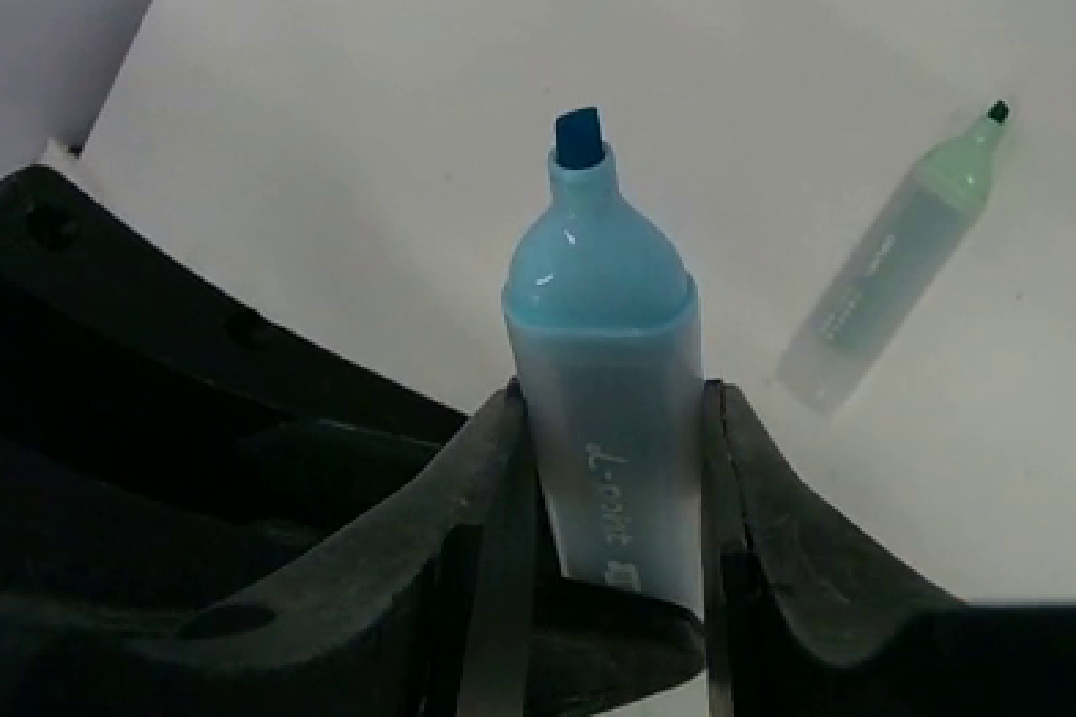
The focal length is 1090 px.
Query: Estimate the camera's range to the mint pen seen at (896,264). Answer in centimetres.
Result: roughly 31 cm
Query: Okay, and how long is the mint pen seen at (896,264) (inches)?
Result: roughly 4 in
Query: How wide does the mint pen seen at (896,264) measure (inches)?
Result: roughly 1 in
